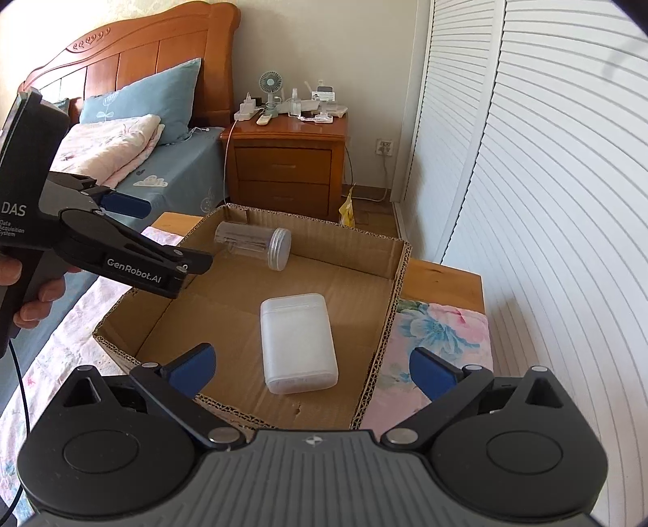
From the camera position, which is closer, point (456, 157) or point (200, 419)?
point (200, 419)

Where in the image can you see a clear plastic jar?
(255, 242)

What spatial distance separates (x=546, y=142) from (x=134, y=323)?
23.65 inches

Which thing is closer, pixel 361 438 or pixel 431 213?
pixel 361 438

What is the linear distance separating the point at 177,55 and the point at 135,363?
1380 millimetres

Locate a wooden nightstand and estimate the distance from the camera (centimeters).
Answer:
(284, 162), 109.5 centimeters

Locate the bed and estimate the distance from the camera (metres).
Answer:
(177,166), 0.876 metres

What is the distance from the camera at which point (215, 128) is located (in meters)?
1.124

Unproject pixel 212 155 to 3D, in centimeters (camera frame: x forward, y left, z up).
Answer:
(103.0, 38.7, 46.6)

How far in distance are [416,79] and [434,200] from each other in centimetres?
63.6

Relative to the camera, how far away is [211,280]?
371mm

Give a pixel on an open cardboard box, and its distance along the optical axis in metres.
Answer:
(386,323), 0.253 metres

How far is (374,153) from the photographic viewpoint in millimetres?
1415

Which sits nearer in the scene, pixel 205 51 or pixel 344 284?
pixel 344 284

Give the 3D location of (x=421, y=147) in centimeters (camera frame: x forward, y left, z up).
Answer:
(116.9, -46.0, 56.7)

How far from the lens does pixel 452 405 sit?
6.6cm

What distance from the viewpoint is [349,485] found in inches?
1.71

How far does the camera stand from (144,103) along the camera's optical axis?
93.2cm

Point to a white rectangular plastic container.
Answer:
[298, 343]

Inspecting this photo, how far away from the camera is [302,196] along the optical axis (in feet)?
3.936

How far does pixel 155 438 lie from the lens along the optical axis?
0.050 metres
